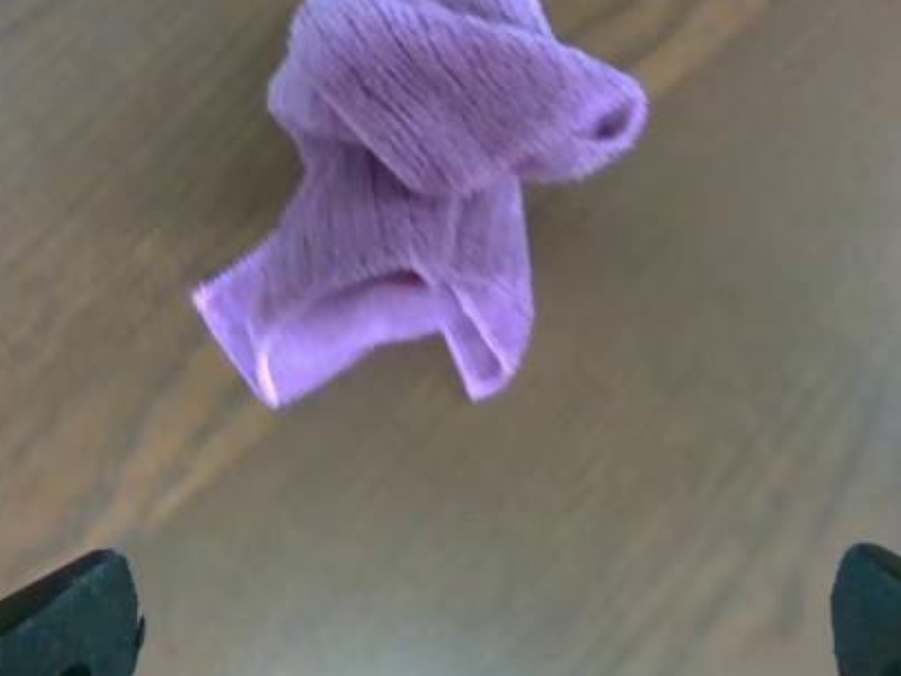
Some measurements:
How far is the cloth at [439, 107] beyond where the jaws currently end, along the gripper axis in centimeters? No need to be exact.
13 cm forward.
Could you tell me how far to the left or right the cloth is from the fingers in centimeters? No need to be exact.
Close to 1 cm left.
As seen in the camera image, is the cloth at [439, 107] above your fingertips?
Yes.
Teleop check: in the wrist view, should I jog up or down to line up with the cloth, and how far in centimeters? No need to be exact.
Jog 5 cm up.
